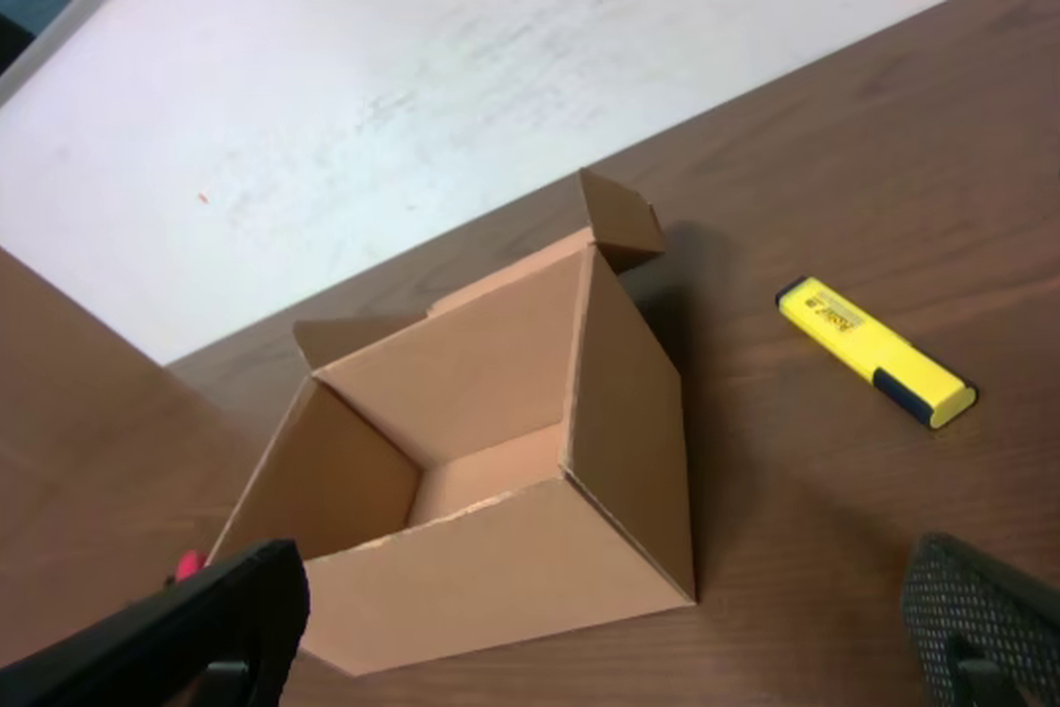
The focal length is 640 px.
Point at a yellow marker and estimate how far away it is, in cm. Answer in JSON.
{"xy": [923, 385], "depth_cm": 25.3}
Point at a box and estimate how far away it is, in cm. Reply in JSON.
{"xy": [470, 480], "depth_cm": 39.1}
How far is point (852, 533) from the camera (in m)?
0.244
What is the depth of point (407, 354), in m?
0.352
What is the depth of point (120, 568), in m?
0.561
